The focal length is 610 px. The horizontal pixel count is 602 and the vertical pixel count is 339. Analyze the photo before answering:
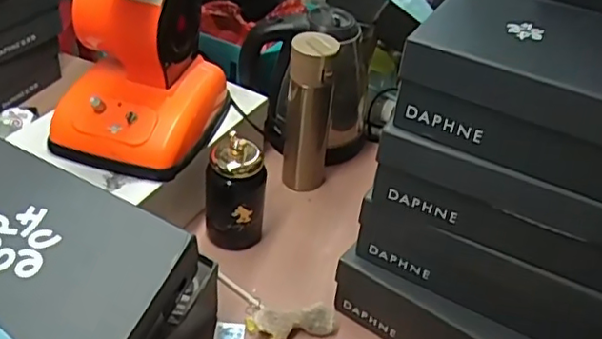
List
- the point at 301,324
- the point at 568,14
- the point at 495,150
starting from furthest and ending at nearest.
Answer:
the point at 301,324 > the point at 568,14 > the point at 495,150

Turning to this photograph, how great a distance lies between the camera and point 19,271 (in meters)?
0.566

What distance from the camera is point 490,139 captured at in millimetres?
536

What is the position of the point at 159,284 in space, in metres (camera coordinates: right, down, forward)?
(-0.135, 0.110, 0.580)

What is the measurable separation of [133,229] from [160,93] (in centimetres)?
23.0

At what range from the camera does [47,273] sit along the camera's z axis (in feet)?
1.875

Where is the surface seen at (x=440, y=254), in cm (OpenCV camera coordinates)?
(14.7, 9.0, 64.0)

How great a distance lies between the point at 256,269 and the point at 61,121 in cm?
32.0

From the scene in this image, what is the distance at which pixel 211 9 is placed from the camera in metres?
0.979

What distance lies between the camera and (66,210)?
0.599 metres

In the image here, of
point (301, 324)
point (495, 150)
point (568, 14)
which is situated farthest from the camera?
point (301, 324)

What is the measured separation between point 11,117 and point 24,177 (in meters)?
0.326

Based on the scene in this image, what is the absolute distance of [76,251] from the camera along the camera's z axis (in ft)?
1.920

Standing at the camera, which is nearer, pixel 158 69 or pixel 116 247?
pixel 116 247

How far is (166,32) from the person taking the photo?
0.723 meters

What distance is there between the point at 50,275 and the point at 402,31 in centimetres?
62.1

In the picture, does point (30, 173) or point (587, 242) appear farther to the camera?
point (30, 173)

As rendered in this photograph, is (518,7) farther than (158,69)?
No

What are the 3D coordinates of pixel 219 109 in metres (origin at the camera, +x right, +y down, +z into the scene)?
(-0.116, -0.086, 0.865)

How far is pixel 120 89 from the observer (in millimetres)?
754

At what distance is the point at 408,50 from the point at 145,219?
11.82 inches

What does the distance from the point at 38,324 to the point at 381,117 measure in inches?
26.49

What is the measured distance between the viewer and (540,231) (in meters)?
0.562
